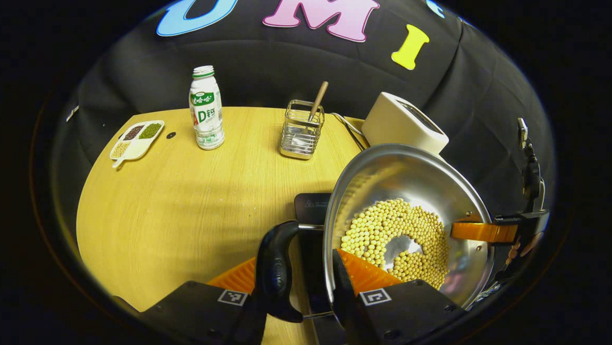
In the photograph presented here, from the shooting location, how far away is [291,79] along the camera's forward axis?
49.7 centimetres

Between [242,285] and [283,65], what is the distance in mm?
609

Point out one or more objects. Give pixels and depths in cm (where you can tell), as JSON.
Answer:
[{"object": "wire utensil holder", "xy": [301, 130]}, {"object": "black induction cooktop", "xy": [310, 206], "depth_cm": 22.6}, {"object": "divided bean dish", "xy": [136, 139]}, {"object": "milk bottle", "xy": [206, 109], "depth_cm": 25.2}, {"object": "steel pot", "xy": [388, 175], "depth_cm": 21.7}]

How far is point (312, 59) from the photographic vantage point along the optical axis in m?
0.453

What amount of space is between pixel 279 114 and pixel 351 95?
32.3 centimetres

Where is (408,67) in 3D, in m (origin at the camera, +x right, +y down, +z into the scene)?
(0.459, -0.537, 0.504)

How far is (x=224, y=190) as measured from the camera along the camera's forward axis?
10.58 inches

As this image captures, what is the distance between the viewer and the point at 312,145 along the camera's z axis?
13.47 inches

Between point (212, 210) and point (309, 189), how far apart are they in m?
0.177

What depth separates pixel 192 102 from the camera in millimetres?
231

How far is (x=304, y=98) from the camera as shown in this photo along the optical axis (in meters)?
0.570

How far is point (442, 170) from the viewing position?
0.668 feet

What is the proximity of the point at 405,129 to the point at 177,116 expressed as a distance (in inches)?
25.44

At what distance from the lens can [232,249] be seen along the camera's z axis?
0.201 metres

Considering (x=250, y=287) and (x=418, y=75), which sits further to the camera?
(x=418, y=75)

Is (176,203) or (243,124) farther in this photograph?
(243,124)

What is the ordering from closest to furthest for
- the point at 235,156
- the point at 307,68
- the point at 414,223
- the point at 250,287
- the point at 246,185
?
the point at 250,287 < the point at 414,223 < the point at 246,185 < the point at 235,156 < the point at 307,68

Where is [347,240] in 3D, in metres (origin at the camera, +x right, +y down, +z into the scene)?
(0.047, 0.086, 0.172)
